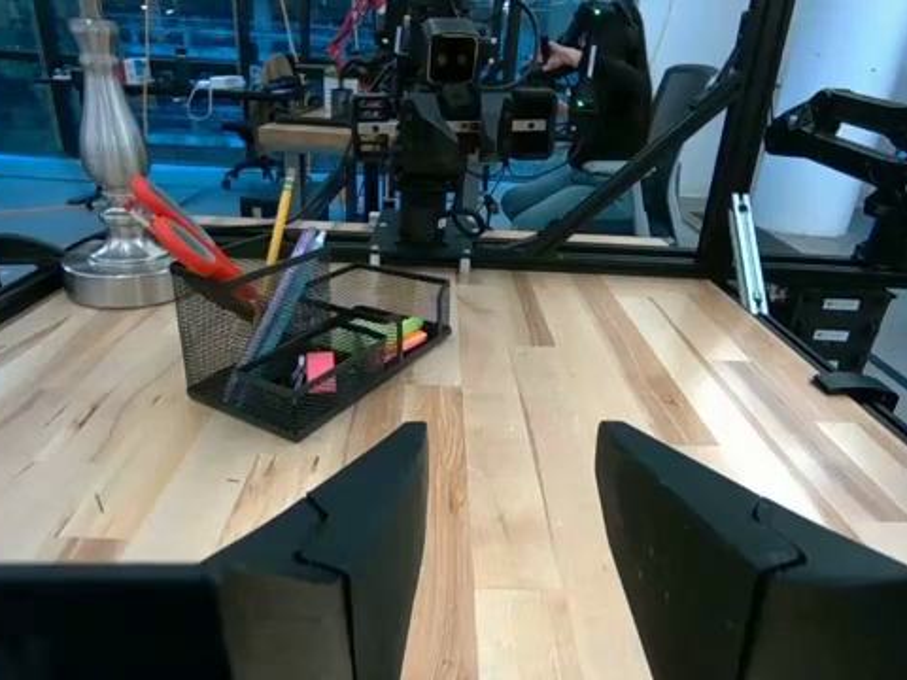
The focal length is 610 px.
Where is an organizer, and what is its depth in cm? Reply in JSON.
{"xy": [295, 291], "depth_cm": 44.2}
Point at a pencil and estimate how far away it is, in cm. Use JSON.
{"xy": [278, 233], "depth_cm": 48.0}
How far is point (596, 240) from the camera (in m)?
0.826
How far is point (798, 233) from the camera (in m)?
3.342
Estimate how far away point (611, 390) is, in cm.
49.3
